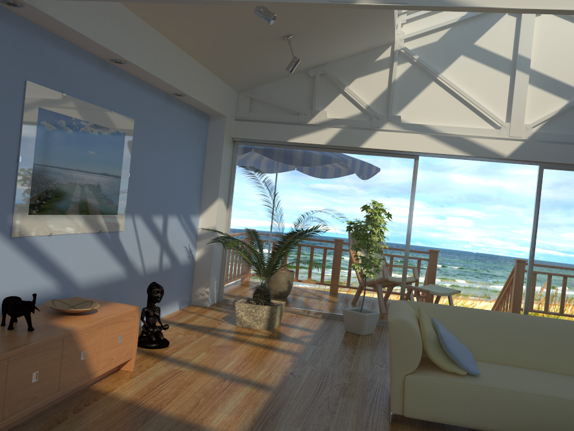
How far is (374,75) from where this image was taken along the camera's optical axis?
664cm

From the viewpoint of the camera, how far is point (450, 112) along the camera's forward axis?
255 inches

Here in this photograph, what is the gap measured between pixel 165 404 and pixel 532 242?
177 inches

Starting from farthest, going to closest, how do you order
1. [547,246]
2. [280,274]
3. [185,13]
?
1. [280,274]
2. [547,246]
3. [185,13]

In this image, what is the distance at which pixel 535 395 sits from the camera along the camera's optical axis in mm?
3337

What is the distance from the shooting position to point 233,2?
2.80 metres

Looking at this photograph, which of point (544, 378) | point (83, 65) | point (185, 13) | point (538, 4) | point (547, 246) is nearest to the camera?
point (538, 4)

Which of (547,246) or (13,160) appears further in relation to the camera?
(547,246)

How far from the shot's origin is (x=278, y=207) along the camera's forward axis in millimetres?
6874

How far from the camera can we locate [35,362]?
9.43 ft

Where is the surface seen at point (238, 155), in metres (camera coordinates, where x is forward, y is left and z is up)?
(6.97, 0.60, 0.73)

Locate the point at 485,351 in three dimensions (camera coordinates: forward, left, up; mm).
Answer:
(3980, -1368, -937)

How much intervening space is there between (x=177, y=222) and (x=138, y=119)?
1438 mm

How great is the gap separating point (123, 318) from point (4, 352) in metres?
1.16

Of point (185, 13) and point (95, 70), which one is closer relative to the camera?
point (95, 70)

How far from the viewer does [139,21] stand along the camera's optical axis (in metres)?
4.27

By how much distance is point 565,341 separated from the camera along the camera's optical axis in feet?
12.9

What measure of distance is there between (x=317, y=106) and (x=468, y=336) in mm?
3585

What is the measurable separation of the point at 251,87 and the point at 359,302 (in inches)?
112

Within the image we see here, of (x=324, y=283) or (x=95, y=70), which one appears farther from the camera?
(x=324, y=283)

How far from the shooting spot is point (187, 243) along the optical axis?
6307 millimetres

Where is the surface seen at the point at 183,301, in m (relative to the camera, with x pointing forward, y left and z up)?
(6.40, 1.15, -0.96)

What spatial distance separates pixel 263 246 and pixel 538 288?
10.2ft
